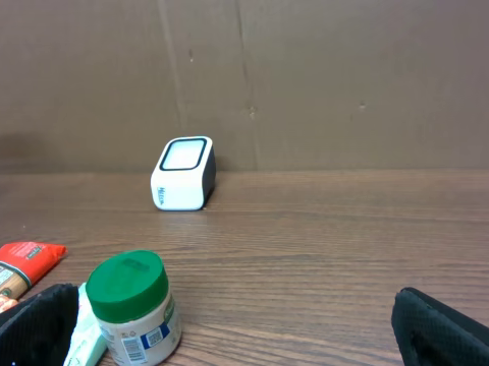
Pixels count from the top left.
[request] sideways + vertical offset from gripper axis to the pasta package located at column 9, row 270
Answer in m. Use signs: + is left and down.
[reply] (0.28, 0.19)
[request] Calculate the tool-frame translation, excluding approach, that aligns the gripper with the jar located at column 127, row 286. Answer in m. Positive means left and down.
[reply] (0.09, 0.12)
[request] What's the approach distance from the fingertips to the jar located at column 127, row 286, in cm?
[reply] 14
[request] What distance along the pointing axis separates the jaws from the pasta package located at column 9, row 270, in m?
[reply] 0.24
